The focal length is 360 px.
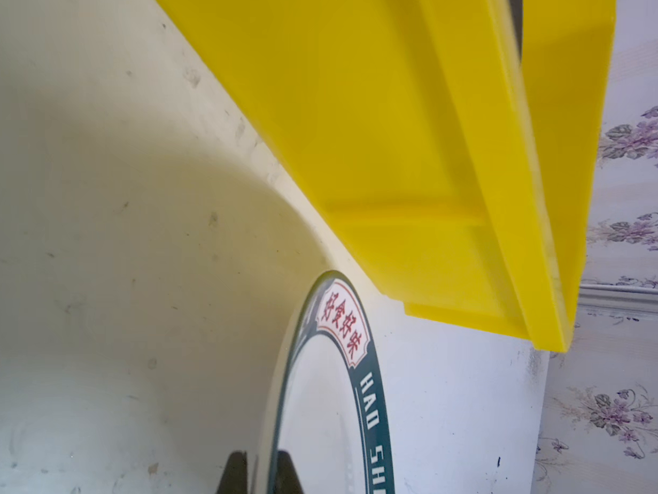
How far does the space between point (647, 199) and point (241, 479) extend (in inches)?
28.63

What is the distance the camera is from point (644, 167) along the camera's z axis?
573mm

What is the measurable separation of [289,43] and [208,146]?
0.164ft

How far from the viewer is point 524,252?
0.466 feet

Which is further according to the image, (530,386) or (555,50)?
(530,386)

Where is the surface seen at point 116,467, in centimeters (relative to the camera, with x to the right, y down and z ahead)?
(-7.4, 7.2, 11.1)

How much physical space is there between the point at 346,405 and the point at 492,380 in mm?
353

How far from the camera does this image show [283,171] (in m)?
0.172

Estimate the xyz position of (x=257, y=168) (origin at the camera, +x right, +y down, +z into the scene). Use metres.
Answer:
(-0.033, -0.032, 0.159)

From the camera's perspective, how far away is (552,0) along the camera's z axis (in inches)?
11.23

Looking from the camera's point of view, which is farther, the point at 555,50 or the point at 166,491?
the point at 555,50

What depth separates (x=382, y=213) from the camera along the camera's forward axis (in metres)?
0.160

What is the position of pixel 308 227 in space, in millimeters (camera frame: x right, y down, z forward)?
(-13, -9, 190)

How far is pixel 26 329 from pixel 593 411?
3.194ft

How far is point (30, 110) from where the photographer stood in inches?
3.48

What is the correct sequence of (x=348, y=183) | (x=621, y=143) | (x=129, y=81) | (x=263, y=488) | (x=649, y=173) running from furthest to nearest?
(x=649, y=173), (x=621, y=143), (x=348, y=183), (x=129, y=81), (x=263, y=488)

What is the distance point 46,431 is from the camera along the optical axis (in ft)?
0.305

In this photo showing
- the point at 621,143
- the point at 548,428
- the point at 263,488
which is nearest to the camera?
the point at 263,488

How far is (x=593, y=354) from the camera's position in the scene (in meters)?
0.849

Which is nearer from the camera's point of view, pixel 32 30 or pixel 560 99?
pixel 32 30

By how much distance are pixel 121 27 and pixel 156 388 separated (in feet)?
0.381

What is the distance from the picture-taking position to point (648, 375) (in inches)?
31.41

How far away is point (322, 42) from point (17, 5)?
8.3 cm
